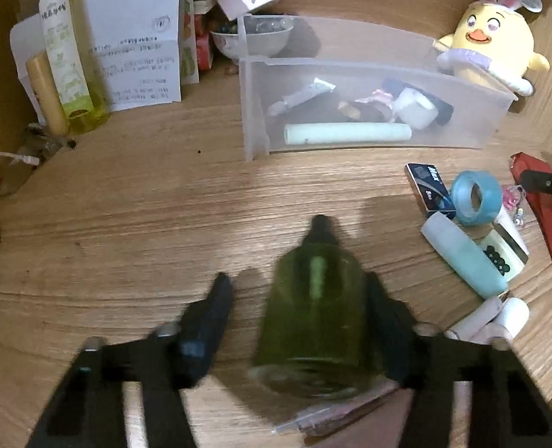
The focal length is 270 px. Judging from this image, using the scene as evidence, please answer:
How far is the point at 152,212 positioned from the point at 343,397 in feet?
0.492

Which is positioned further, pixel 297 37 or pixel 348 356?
pixel 297 37

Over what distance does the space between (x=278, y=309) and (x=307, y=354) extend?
0.023m

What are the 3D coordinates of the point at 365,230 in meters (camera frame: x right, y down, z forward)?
(0.054, 0.004, 0.156)

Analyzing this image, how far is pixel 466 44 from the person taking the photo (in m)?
0.263

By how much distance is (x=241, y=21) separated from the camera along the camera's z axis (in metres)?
0.195

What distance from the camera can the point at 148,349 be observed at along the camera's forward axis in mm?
68

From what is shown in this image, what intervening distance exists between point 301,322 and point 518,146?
369 millimetres

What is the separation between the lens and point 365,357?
0.080 m

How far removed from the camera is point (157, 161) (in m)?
0.190

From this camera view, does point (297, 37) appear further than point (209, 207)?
Yes

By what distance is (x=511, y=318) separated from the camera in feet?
0.321

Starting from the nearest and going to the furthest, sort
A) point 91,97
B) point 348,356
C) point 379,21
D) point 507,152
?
point 348,356 < point 91,97 < point 507,152 < point 379,21

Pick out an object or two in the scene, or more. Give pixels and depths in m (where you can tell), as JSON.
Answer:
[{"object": "tall yellow-green spray bottle", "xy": [65, 47]}, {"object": "clear plastic bin", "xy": [367, 103]}, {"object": "dark green bottle", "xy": [315, 307], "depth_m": 0.089}, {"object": "yellow plush chick", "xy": [493, 43], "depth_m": 0.221}, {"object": "dark blue box", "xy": [430, 190], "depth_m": 0.168}, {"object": "pale blue tube", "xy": [465, 259], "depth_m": 0.129}]

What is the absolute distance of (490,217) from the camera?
5.24 inches

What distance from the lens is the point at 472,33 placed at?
0.246 meters

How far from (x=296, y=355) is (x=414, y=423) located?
0.042m

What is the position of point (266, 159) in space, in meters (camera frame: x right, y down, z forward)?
(-0.008, -0.047, 0.192)
